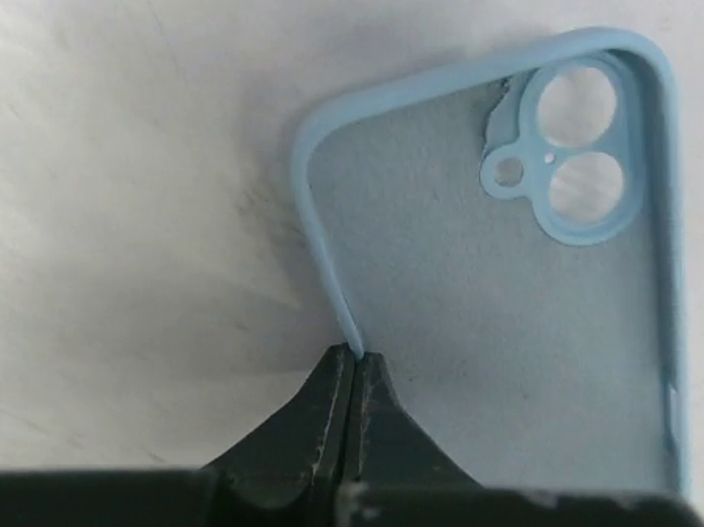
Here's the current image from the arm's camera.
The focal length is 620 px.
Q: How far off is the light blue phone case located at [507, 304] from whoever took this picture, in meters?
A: About 0.155 meters.
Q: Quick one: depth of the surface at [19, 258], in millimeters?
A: It's 125 millimeters away.
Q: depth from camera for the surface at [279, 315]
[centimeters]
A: Somewhere near 14.4 centimeters.
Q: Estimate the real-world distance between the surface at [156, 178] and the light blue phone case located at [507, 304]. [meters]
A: 0.088 meters or so.
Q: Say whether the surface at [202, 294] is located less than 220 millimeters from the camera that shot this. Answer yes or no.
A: Yes
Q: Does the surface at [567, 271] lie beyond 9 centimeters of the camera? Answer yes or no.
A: Yes
